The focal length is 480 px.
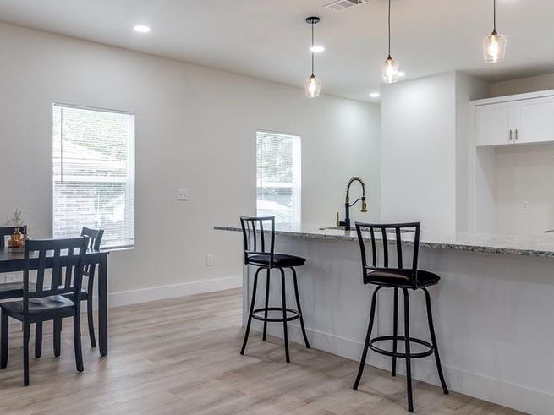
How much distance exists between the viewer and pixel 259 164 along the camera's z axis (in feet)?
21.5

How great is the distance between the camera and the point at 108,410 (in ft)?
8.53

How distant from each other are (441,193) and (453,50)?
72.1 inches

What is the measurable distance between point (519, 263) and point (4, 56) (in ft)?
14.6

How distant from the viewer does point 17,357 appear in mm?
3397

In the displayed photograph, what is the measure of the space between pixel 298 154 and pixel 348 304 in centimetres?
386

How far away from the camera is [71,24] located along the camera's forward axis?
4304mm

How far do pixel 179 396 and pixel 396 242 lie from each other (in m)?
1.57

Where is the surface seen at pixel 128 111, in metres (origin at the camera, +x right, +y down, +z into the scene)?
(-1.61, -1.04, 5.13)

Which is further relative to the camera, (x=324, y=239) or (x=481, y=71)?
(x=481, y=71)

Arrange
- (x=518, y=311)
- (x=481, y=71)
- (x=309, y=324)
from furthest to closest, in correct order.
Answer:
(x=481, y=71)
(x=309, y=324)
(x=518, y=311)

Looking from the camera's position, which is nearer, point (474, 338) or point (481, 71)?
point (474, 338)

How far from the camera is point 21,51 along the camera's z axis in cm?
437

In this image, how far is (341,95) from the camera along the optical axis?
7565 millimetres

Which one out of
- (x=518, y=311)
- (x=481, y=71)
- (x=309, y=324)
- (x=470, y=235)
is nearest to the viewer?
(x=518, y=311)

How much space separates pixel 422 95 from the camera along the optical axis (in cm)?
651

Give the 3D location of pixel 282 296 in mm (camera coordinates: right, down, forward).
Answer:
(41, 680, 3724)

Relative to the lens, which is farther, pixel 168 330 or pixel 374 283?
pixel 168 330

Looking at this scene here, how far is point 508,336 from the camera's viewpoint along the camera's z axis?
2.74 meters

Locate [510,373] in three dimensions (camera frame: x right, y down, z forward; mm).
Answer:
(1273, 908, 2754)

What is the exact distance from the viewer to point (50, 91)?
455cm

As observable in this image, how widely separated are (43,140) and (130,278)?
169 cm

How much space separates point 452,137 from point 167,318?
13.5 feet
